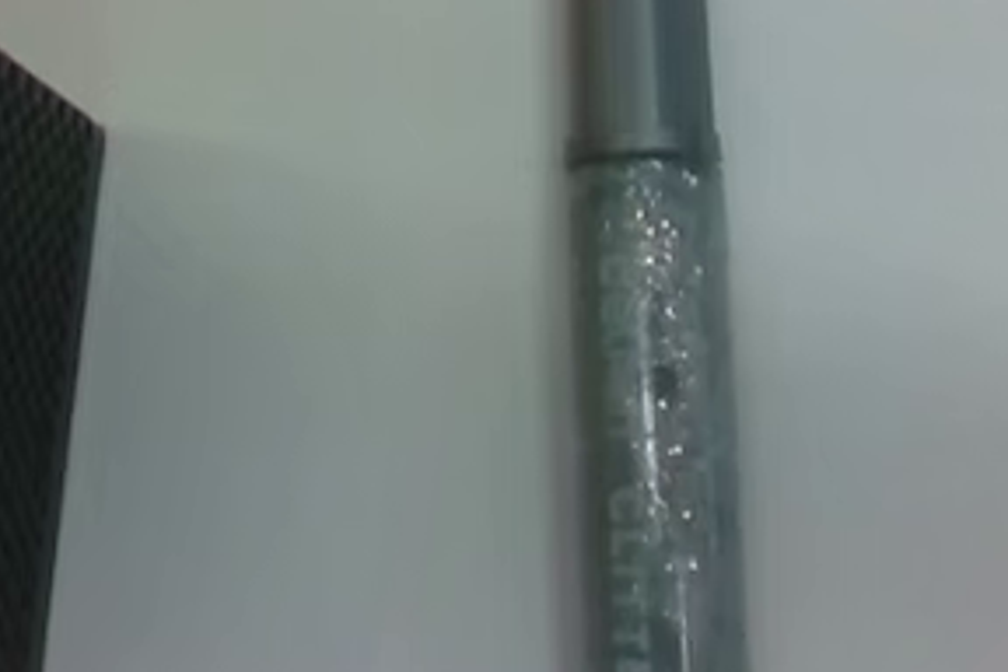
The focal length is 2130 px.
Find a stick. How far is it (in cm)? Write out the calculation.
Location: (652, 453)
Opposite edges: (582, 399), (729, 391)
Apparent size = sqrt((729 - 582)**2 + (399 - 391)**2) = 147 px
Physical size ~ 1.3 cm
Depth = focal length * physical size / apparent size = 2130 * 1.3 / 147 = 18.8 cm
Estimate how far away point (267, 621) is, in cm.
20.0
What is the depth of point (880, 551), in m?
0.191
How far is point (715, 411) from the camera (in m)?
0.189
